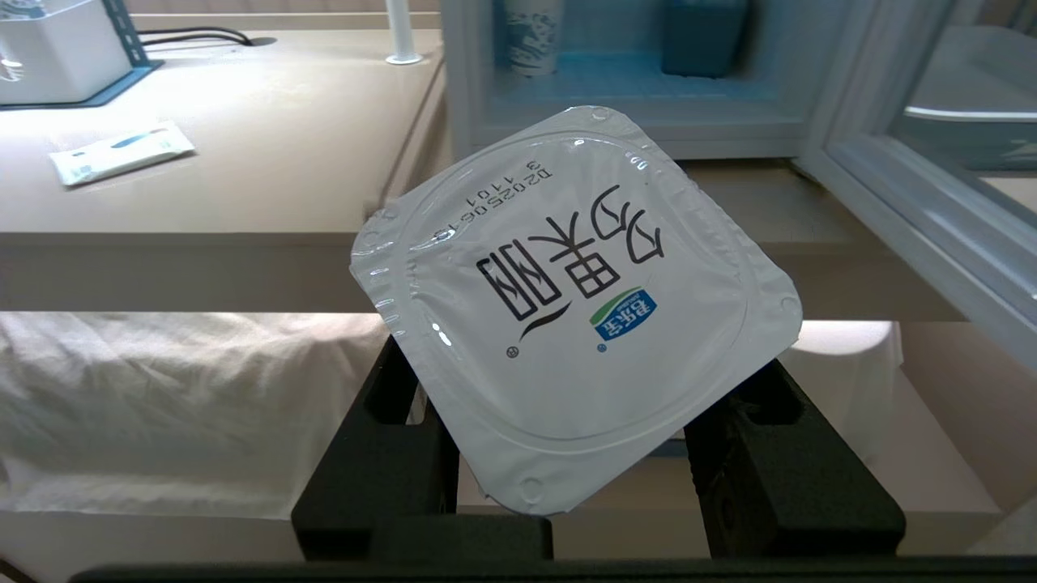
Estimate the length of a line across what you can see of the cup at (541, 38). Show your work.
True span ≈ 5.7 cm
Edges: (508, 38), (560, 38)
Apparent span = 560 - 508 = 52 px
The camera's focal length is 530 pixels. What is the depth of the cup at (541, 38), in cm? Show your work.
Depth = focal length × true span / apparent span = 530 × 5.7 / 52 = 58.1 cm
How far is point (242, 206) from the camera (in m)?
0.494
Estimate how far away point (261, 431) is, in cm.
78.5
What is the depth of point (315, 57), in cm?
85.0
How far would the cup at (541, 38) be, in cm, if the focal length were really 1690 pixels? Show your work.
Depth = focal length × true span / apparent span = 1690 × 5.7 / 52 = 185.2 cm
